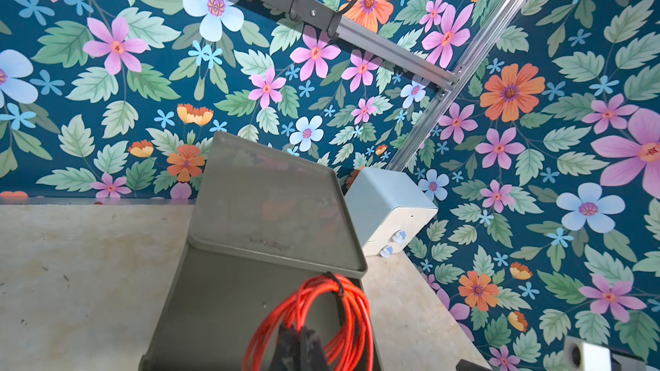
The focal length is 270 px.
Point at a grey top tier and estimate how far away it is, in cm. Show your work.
Location: (271, 211)
Edge pixels: (201, 187), (353, 229)
Apparent span = √((353 - 201)² + (229 - 187)²) = 158 px
Physical span ≈ 19.8 cm
Distance = focal length · physical span / apparent span = 270 · 19.8 / 158 = 33.8 cm
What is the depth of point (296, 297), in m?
0.098
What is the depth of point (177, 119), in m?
0.480
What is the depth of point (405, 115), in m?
0.737
